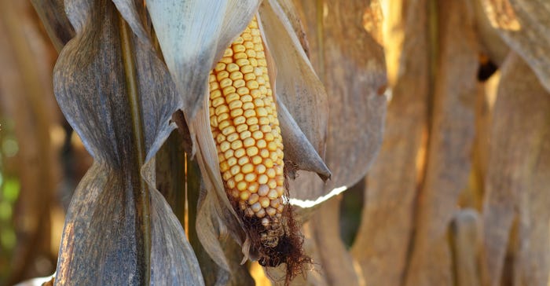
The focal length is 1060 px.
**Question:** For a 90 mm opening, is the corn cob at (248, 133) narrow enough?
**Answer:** yes

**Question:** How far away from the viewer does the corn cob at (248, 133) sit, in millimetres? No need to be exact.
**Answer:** about 715 mm

